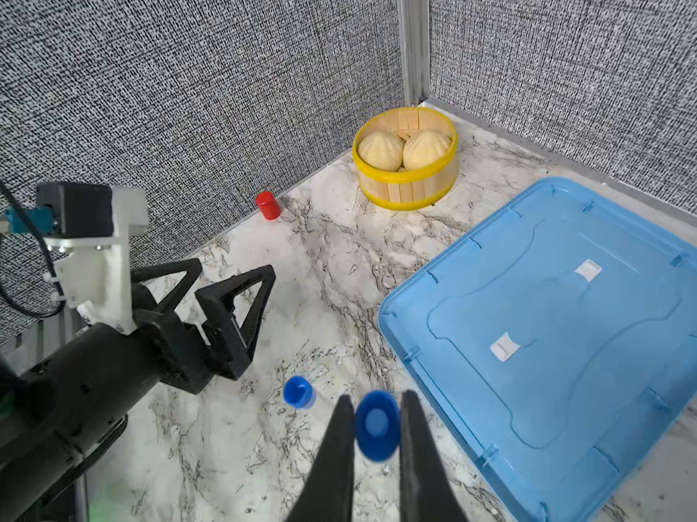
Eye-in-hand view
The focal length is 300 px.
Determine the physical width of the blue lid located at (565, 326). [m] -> 0.334
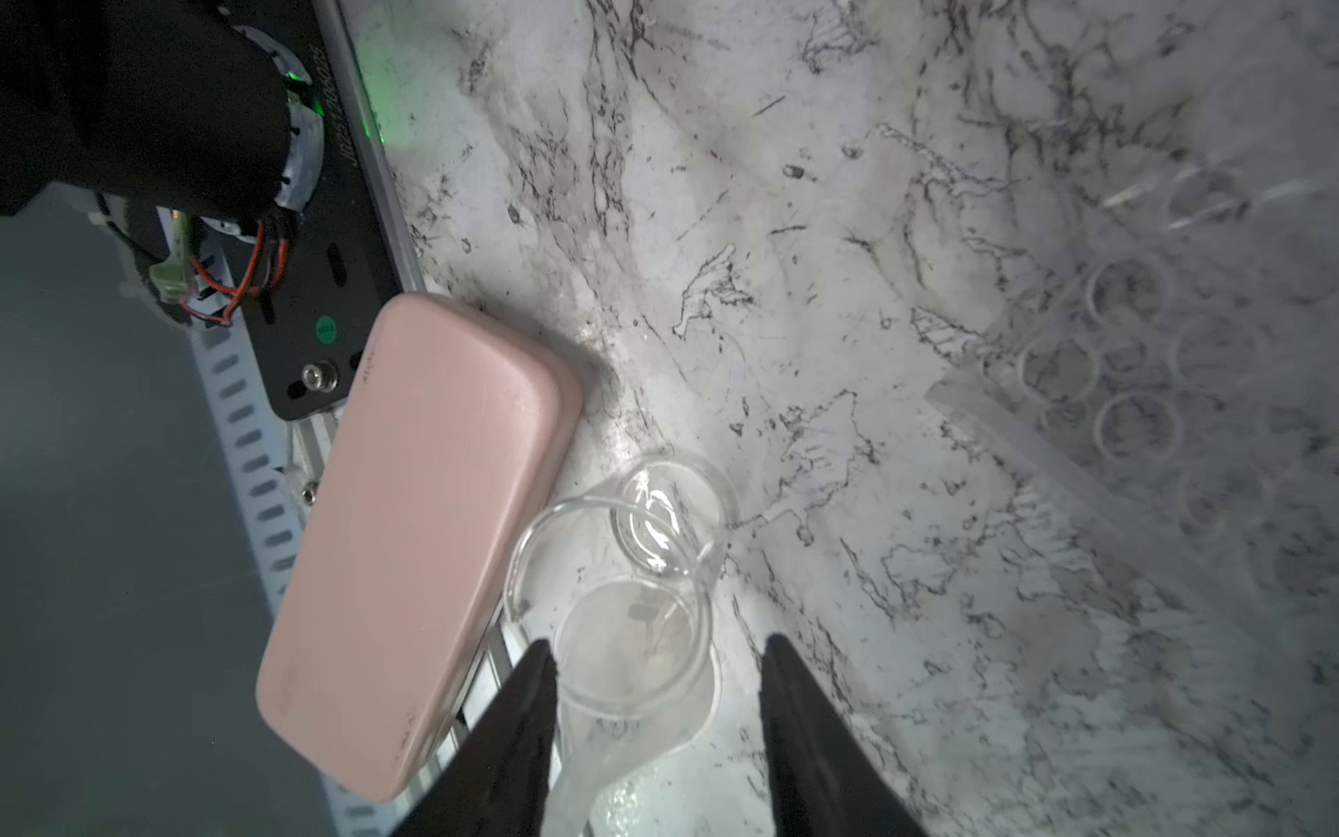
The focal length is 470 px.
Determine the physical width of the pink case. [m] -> 0.070
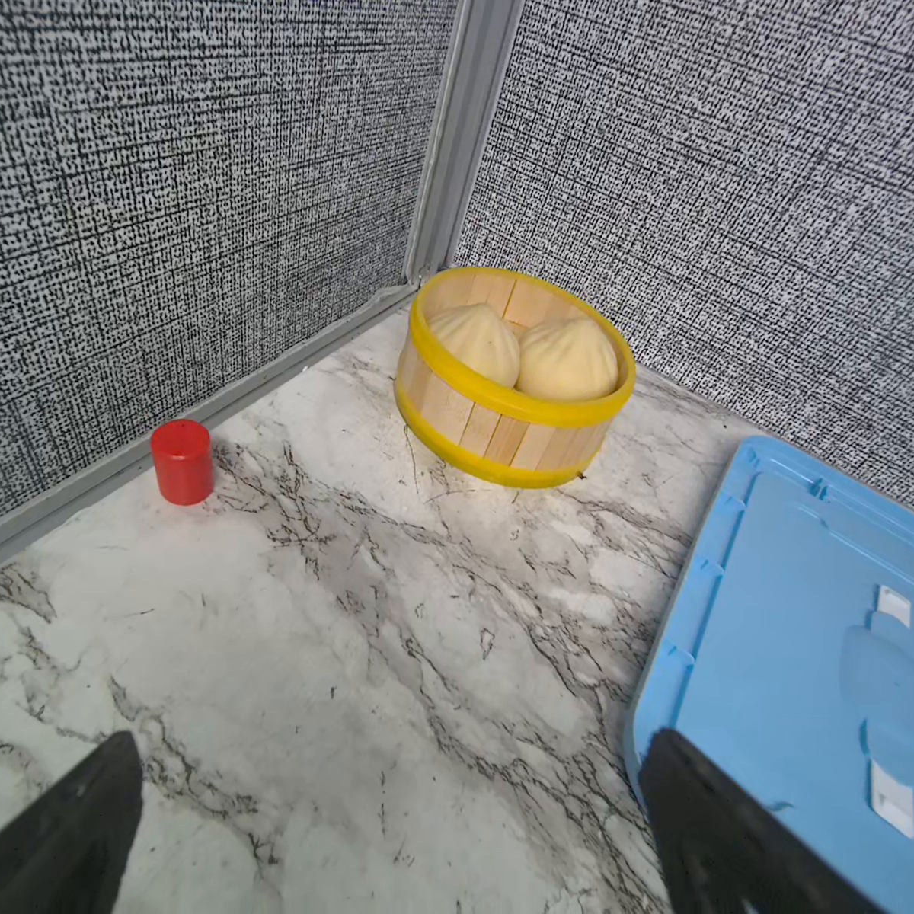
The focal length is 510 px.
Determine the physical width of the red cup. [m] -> 0.028
